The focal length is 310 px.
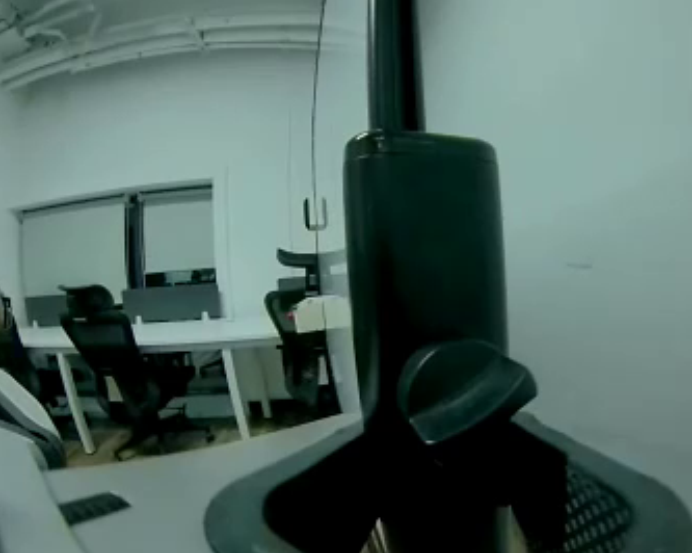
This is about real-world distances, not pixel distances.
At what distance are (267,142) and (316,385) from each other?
1743 millimetres

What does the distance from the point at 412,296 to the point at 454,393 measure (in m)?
0.025

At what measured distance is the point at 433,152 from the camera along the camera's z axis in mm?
74

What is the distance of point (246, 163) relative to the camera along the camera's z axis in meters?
2.333

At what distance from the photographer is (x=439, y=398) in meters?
0.068

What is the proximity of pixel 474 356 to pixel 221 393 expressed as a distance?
2.869 metres

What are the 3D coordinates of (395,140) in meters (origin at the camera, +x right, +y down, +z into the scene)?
(0.011, -0.034, 0.075)

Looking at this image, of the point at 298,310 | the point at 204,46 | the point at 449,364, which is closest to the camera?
the point at 449,364

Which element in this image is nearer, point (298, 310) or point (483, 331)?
point (483, 331)

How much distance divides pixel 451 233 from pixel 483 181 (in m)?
0.016

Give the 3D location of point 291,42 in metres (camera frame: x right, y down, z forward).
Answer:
(-0.503, -1.713, 2.083)

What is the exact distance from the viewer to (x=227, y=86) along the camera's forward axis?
229.7cm

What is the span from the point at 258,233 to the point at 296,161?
596mm

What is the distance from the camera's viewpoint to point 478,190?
0.238 feet

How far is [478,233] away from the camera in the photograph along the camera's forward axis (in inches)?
2.87

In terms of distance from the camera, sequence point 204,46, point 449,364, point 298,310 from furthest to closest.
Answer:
point 204,46
point 298,310
point 449,364

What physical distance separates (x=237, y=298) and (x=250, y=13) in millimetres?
2034

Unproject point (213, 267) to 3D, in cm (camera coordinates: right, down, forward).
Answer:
(-101.5, -6.3, 245.3)

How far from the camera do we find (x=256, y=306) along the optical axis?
237.8 centimetres

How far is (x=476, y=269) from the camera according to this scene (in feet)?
0.240

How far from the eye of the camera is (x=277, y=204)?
234.2 cm

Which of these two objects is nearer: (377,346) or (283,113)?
(377,346)

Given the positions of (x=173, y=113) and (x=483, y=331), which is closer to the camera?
(x=483, y=331)
